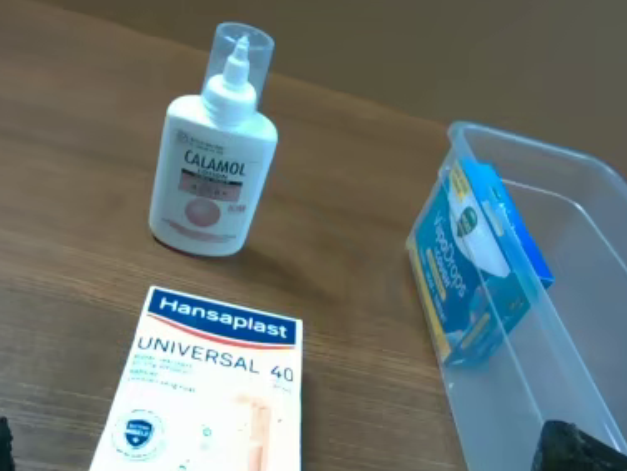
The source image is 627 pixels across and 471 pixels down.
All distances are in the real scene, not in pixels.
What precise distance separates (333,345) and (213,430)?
0.399 feet

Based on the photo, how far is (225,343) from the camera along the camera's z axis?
249 mm

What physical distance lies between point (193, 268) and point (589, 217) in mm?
287

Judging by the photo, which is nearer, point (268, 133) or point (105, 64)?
point (268, 133)

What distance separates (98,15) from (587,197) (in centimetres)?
50.1

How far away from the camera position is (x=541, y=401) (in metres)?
0.250

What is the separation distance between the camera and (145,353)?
0.759 feet

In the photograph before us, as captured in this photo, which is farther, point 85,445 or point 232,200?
point 232,200

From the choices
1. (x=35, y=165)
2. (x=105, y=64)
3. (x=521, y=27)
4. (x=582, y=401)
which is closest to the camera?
(x=582, y=401)

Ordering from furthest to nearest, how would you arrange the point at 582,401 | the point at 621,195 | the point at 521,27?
the point at 521,27
the point at 621,195
the point at 582,401

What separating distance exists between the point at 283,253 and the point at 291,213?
47mm

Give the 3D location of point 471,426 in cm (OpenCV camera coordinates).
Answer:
(8.7, 10.7, 30.2)

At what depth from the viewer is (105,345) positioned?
0.894 feet

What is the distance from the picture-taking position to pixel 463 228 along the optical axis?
0.347 m

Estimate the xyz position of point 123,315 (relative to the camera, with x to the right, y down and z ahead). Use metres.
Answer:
(-0.105, 0.044, 0.291)

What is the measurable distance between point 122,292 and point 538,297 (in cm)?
21.9

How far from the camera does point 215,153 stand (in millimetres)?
293

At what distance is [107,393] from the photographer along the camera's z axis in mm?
252

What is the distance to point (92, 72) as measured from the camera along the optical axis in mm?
477

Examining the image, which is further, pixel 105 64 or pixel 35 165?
pixel 105 64

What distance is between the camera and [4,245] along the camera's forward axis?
299 millimetres

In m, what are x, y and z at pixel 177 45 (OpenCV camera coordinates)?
(-0.146, -0.203, 0.576)

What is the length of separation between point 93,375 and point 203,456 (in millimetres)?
85
